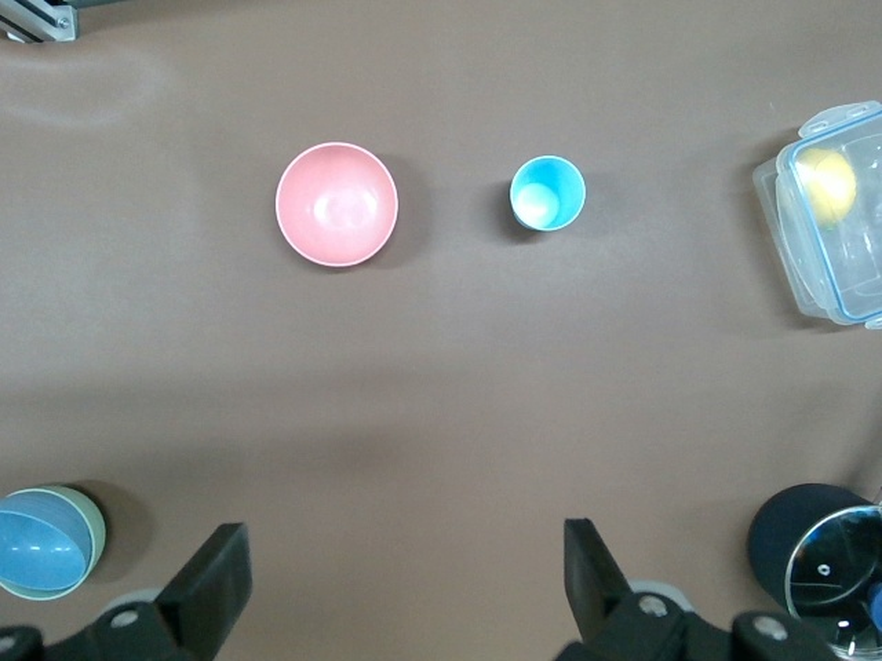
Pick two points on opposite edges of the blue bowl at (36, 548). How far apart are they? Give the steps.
Actual size ~ 11.1 cm
Edges: (46, 492), (46, 590)
Size in pixels = 590 - 492 = 98 px
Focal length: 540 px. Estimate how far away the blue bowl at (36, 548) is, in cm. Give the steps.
Depth = focal length * actual size / size in pixels = 540 * 11.1 / 98 = 61.2 cm
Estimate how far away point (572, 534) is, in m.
0.138
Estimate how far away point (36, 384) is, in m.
0.666
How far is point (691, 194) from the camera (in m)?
0.622
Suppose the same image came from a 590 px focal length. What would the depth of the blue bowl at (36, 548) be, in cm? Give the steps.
Depth = focal length * actual size / size in pixels = 590 * 11.1 / 98 = 66.8 cm
